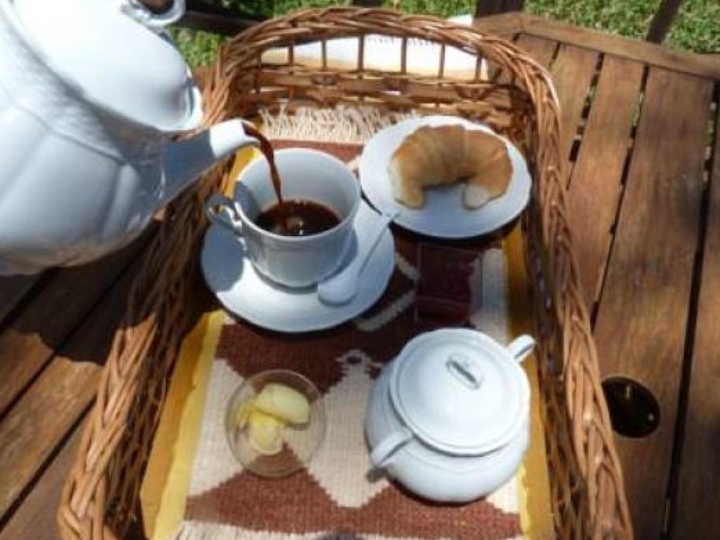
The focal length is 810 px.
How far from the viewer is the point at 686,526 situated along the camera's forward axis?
0.72 meters

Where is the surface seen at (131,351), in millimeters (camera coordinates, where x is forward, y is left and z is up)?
(669, 188, -67)

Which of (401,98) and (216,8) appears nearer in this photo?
(401,98)

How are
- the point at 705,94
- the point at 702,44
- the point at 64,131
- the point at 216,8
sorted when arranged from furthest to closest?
the point at 702,44, the point at 216,8, the point at 705,94, the point at 64,131

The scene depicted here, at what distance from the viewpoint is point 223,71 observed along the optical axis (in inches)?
34.8

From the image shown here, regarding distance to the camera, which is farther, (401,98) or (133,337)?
(401,98)

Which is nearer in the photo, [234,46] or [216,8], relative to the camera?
[234,46]

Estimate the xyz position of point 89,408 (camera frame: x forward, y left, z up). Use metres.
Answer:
(0.75, 0.25, -0.13)

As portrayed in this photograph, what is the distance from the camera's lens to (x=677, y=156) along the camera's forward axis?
1.00 meters

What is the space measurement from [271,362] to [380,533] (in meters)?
0.19

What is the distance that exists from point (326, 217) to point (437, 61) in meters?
0.34

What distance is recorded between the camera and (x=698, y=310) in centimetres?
86

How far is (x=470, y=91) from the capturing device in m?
0.98

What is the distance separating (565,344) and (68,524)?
0.42m

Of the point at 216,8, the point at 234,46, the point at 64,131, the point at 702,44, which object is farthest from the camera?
the point at 702,44

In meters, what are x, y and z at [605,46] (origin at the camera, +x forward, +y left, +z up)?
(1.11, -0.34, 0.31)

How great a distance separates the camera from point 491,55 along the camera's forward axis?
93 cm

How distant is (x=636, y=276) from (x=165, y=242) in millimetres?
499

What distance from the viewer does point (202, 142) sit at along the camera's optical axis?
0.68 metres

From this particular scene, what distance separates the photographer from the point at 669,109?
105cm

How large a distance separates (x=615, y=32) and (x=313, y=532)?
161 centimetres

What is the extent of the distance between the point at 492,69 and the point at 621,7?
113 centimetres

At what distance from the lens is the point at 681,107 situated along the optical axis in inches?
41.7
